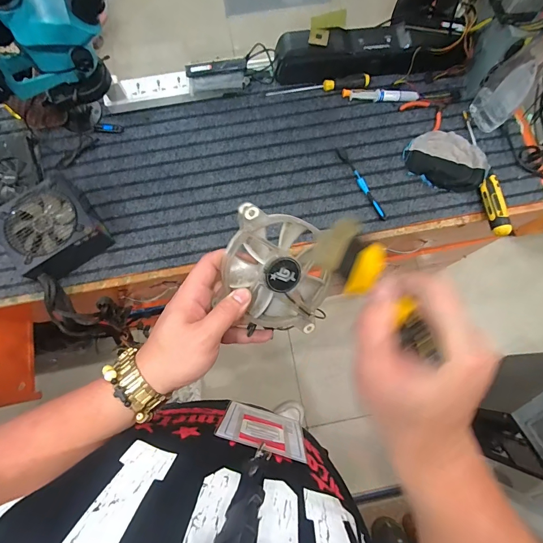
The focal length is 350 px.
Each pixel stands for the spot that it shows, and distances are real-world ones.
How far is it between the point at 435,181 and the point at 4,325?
1.01 m

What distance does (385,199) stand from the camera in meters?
0.75

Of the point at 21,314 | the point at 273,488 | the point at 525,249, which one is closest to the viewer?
the point at 273,488

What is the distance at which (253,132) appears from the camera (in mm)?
784

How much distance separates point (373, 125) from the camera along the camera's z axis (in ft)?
2.60

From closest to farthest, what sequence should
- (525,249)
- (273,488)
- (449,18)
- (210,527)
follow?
(210,527) → (273,488) → (449,18) → (525,249)

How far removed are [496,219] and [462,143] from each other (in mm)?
190

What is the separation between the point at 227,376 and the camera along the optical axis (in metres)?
1.39

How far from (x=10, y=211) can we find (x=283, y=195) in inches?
20.76

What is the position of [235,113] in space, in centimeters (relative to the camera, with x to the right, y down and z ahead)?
(-8.3, -36.3, 79.6)

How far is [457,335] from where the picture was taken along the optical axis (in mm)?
204

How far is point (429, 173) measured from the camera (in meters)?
0.76

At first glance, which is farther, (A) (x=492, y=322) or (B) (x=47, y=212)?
(A) (x=492, y=322)

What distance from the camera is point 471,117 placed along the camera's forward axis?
0.79 m

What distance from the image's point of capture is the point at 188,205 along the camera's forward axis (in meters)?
0.75

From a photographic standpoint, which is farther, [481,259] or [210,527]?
[481,259]

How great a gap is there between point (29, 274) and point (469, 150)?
3.025 ft

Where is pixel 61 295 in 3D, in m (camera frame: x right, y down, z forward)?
(-0.404, 0.046, 0.666)

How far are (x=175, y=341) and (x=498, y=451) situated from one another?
127.7 centimetres

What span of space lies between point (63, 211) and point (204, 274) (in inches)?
18.16

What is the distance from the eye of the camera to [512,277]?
1.57 metres

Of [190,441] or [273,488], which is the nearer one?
[273,488]

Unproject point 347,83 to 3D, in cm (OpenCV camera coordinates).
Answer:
(17.4, -43.2, 79.7)
